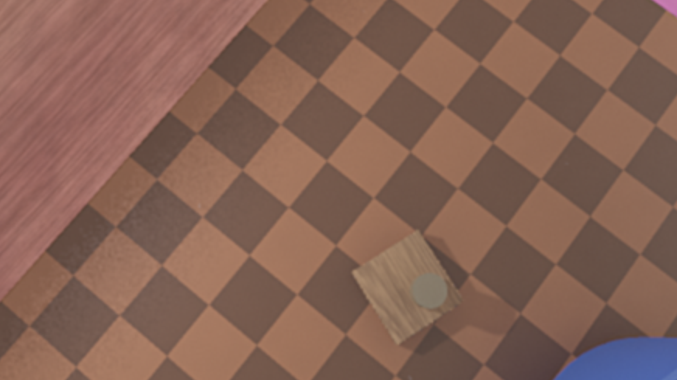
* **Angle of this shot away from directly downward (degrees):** 8
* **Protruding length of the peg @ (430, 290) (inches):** 1.0
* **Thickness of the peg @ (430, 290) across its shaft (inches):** 1.0
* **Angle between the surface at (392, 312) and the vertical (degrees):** 90
